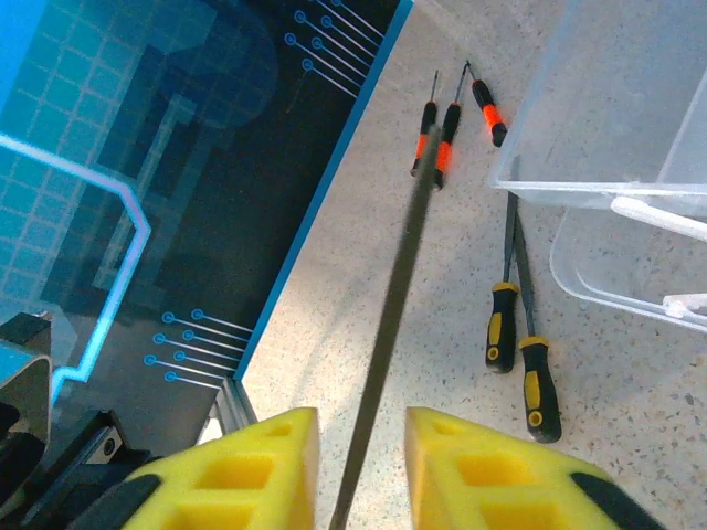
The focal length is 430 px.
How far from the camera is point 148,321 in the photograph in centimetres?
66.1

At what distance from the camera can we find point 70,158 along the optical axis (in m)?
0.574

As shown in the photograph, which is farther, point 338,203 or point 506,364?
point 338,203

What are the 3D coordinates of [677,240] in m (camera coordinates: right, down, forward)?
(0.169, -0.015, 0.224)

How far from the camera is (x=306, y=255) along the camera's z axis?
626 millimetres

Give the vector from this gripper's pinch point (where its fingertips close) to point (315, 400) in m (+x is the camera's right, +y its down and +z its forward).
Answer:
(-0.044, 0.106, 0.370)

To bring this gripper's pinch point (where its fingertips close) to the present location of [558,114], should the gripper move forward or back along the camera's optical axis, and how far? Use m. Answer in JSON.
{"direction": "forward", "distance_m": 0.071}

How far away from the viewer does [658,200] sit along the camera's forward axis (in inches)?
4.47

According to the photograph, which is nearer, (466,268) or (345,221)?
(466,268)

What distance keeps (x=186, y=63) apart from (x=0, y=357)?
0.616 m

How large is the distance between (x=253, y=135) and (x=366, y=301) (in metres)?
0.364

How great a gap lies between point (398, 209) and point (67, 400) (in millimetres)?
566

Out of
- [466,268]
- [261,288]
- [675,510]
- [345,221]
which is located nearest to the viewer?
[675,510]

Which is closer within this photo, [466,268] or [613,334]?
[613,334]

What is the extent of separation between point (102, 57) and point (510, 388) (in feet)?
2.073

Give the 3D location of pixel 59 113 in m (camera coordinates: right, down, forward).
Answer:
(-0.387, -0.204, 0.559)

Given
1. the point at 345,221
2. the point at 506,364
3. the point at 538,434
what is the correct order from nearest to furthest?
the point at 538,434, the point at 506,364, the point at 345,221

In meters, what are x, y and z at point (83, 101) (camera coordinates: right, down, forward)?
(-0.360, -0.223, 0.567)

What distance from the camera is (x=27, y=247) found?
0.574 meters

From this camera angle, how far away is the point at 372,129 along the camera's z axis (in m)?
0.597

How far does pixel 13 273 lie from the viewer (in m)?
0.574

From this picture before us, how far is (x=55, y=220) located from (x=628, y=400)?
26.37 inches

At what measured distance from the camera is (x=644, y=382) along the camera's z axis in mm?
213

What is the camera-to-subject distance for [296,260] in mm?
654

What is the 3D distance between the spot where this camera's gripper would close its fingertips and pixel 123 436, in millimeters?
125

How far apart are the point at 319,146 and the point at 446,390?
50.9cm

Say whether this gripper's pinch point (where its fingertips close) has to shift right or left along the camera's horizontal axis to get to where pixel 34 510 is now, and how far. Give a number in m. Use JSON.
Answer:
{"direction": "left", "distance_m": 0.098}
